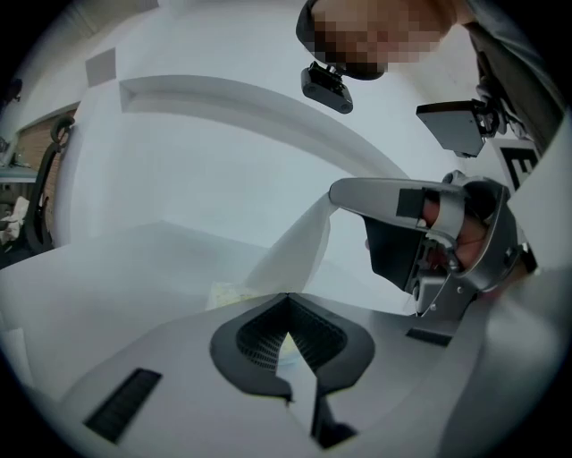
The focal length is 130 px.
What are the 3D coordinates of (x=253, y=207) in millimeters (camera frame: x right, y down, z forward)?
(-173, -113, 706)

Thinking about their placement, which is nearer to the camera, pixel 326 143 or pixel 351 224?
pixel 326 143

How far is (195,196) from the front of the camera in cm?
60.9

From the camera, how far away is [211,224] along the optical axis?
658 mm

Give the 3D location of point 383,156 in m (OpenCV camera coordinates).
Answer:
(0.625, -0.465, 0.685)

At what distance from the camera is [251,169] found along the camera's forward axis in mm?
664

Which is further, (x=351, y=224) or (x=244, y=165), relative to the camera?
(x=351, y=224)

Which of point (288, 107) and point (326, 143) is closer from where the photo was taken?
point (288, 107)

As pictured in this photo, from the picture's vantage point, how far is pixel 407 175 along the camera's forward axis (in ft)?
2.483

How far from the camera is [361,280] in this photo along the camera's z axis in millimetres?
1013

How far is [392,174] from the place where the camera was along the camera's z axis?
83.6 cm

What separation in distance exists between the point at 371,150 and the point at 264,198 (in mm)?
725

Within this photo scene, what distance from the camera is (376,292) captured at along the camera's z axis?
1.025m

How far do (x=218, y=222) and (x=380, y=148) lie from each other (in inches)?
40.94

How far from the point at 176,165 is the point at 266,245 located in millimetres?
664

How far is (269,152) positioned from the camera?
67.1cm

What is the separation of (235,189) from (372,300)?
1.371 metres
